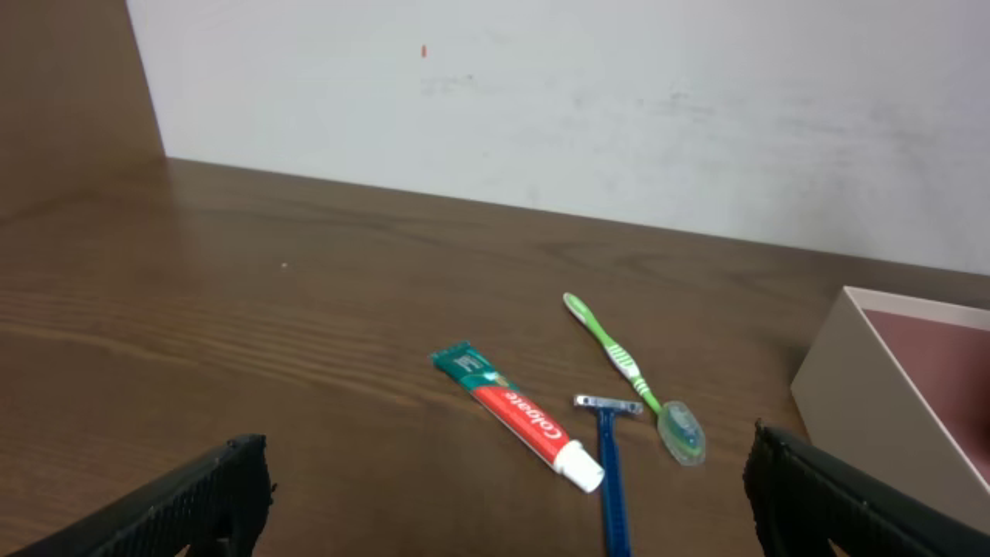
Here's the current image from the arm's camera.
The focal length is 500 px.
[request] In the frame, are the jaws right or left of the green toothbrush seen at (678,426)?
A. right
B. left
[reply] B
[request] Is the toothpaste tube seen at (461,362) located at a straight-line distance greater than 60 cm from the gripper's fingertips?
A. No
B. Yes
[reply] A
